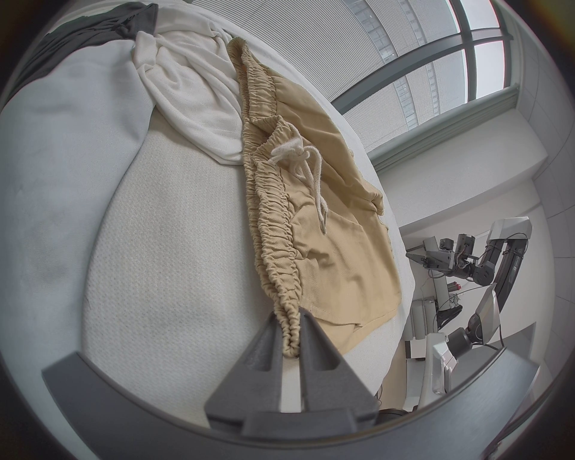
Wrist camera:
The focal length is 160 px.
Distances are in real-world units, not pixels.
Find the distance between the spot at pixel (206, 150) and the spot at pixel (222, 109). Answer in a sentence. I get 0.048 m.
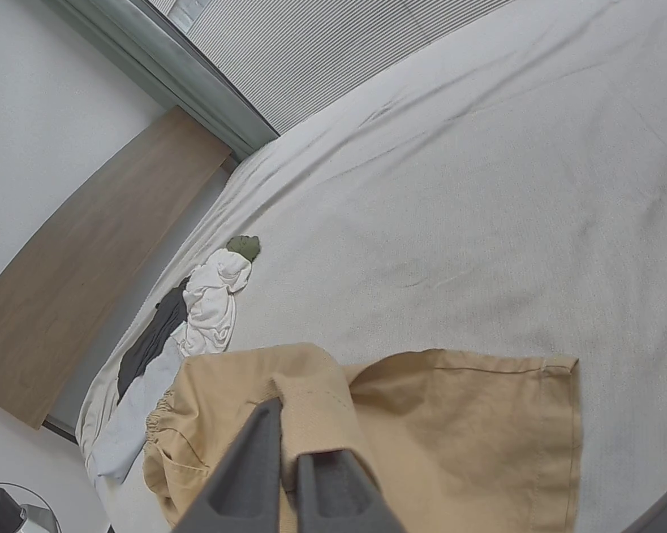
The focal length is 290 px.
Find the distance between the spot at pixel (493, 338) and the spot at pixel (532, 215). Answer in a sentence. I get 0.129 m.
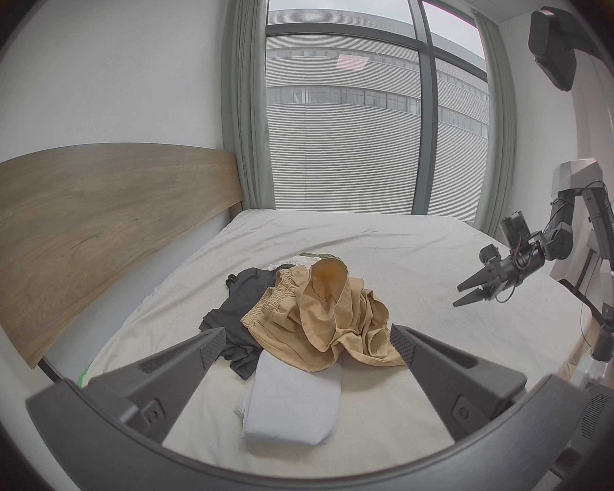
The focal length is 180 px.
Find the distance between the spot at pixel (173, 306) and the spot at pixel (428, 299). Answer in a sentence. I get 0.764 m.
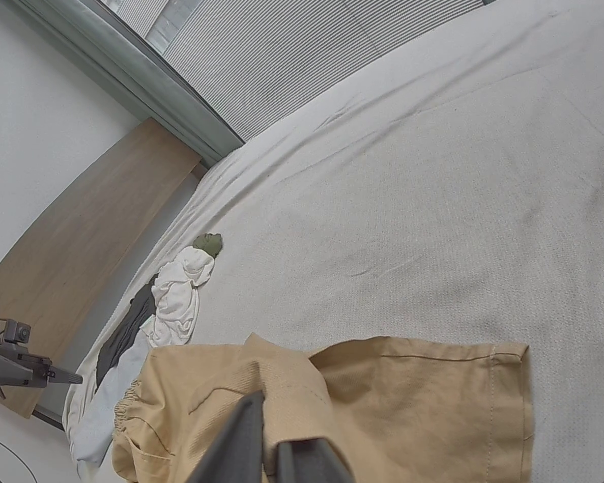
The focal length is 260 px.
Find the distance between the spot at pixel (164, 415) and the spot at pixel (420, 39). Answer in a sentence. I get 1.141 m.
